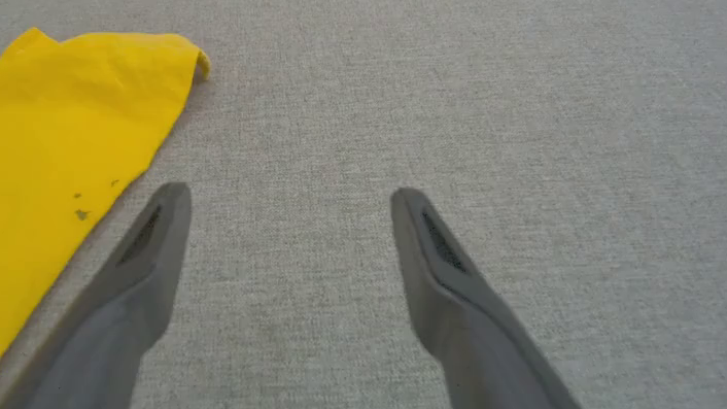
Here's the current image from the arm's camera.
How far is the point at <32, 147> from where the picture was taken? Report lengths in millimeters. Number only.
179
Measure the point at <454, 130> to the point at <646, 245>, straight line. Report lengths in millimeters. Number only.
76
The point at <593, 124> from the point at <32, 147>, distance? Report lengths in millimeters. Number only.
229
Which is nearer to the camera, would you say: the point at <646, 245> or the point at <690, 30>?
point at <646, 245>
Quick one: depth of the point at <454, 130>? Report lengths in millimeters. Number only.
214
In terms of distance to the camera, which is greater: the point at <224, 406> or the point at <593, 124>?
point at <593, 124>
